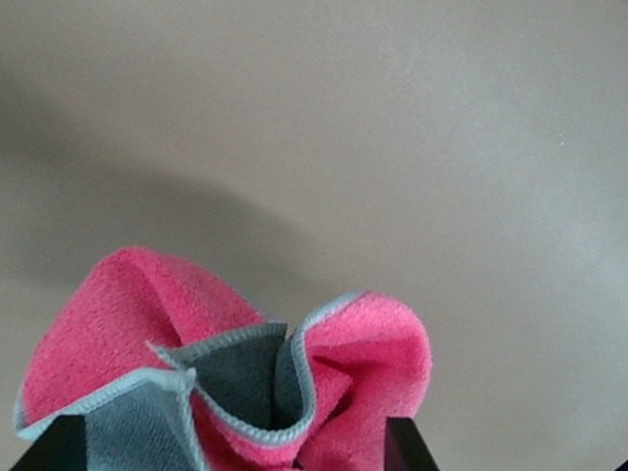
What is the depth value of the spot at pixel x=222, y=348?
18.0 centimeters
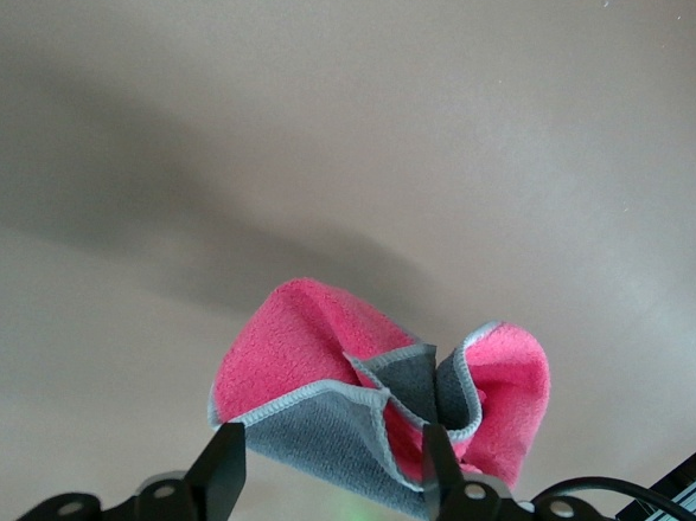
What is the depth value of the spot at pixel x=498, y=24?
33.7 centimeters
